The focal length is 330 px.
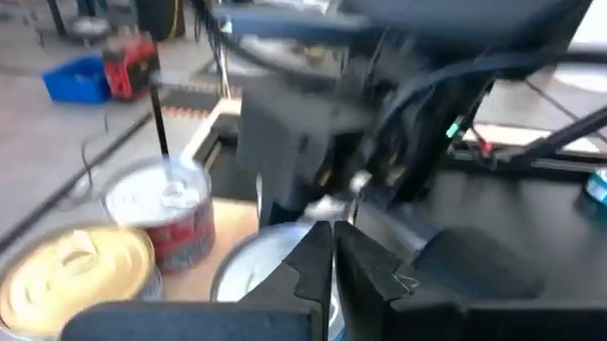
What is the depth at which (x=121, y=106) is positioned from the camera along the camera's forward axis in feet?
8.093

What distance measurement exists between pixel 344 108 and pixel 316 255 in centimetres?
7.8

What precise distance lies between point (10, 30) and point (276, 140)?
505.5cm

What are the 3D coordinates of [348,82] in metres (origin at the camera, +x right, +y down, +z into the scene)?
(0.023, -0.046, 0.170)

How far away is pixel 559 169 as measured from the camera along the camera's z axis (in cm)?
52.1

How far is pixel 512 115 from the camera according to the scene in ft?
8.726

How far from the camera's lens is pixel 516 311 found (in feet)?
0.112

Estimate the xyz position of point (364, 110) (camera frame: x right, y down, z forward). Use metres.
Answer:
(0.026, -0.026, 0.142)

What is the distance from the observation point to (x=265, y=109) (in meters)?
0.126

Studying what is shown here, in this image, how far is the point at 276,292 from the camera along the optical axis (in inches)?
2.35

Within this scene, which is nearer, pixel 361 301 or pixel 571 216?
pixel 361 301

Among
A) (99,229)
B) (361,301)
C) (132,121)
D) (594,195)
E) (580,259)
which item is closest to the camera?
(361,301)

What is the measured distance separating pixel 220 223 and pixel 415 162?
23.1 cm

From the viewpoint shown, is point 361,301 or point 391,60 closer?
point 361,301

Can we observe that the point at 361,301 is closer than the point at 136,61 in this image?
Yes

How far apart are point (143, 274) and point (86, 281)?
3.3cm

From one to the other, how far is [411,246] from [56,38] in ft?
15.288

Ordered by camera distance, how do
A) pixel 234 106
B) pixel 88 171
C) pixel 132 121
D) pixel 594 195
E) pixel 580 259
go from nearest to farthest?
pixel 580 259 → pixel 594 195 → pixel 234 106 → pixel 88 171 → pixel 132 121

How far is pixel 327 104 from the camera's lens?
0.449ft

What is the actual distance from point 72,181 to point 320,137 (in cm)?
202.7

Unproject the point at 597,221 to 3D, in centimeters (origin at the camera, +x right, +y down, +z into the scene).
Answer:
(40.6, 7.0, 44.1)

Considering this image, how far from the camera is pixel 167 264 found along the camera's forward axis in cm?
26.8

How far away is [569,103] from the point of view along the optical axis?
2.909 meters
